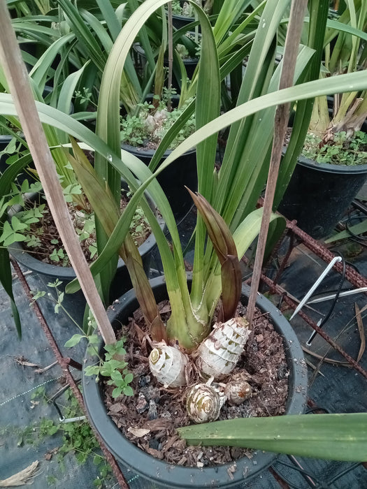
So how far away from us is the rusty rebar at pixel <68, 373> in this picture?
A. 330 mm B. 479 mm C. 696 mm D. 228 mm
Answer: C
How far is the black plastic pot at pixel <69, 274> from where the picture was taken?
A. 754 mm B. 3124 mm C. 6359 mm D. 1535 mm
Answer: A
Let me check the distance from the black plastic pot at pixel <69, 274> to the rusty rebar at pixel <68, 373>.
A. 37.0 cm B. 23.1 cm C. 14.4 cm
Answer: C
